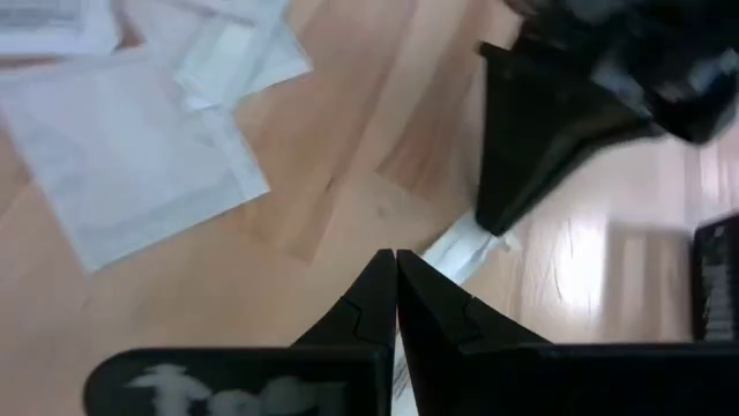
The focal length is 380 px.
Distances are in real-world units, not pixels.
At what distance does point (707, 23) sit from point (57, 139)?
8.06 inches

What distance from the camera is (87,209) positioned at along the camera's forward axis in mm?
112

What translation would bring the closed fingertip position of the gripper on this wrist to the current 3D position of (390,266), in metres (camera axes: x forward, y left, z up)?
(-0.017, 0.005, 0.004)

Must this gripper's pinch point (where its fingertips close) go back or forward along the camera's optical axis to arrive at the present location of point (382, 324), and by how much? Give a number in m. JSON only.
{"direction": "back", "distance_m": 0.045}

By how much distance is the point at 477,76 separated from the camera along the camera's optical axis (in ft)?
0.671

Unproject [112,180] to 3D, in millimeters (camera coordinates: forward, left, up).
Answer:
(116, 80, 8)

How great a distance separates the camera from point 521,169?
0.501ft

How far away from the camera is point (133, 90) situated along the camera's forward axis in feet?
0.411

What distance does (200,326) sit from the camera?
0.117 m

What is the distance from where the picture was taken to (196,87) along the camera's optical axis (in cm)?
13.4

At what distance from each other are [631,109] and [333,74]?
0.115 metres

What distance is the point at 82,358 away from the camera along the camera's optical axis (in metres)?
0.103

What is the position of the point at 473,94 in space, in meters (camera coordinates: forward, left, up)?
(0.200, -0.056, 0.059)

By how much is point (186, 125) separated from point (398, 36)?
0.112 metres

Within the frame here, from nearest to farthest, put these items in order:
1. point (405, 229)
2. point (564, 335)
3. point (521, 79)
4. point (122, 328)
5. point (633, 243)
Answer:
point (122, 328)
point (521, 79)
point (405, 229)
point (564, 335)
point (633, 243)

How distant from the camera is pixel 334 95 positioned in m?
0.161

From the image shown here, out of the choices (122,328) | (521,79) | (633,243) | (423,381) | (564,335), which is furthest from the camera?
(633,243)

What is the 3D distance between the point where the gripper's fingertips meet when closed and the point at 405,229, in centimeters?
5.2

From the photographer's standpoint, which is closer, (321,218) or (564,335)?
(321,218)

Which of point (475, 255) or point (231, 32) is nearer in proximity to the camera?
point (231, 32)

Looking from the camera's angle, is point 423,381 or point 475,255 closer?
point 423,381

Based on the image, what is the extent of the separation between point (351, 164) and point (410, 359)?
0.284 ft

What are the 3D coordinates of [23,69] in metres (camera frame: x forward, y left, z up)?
(0.113, 0.104, 0.041)

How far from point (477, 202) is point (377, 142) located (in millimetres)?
55

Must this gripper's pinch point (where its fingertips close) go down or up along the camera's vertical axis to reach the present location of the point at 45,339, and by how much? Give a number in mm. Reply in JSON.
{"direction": "down", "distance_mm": 18}

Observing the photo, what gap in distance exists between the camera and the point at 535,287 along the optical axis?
184 mm
